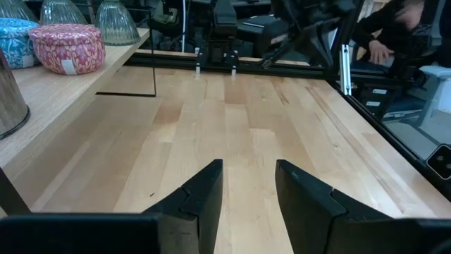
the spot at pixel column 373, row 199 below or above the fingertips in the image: Below.
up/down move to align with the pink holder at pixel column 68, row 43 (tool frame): 5.9 cm up.
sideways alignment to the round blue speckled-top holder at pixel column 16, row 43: 21.9 cm left.
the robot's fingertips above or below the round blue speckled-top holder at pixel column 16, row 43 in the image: Below.
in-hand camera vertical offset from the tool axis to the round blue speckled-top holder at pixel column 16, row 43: 5.9 cm up.
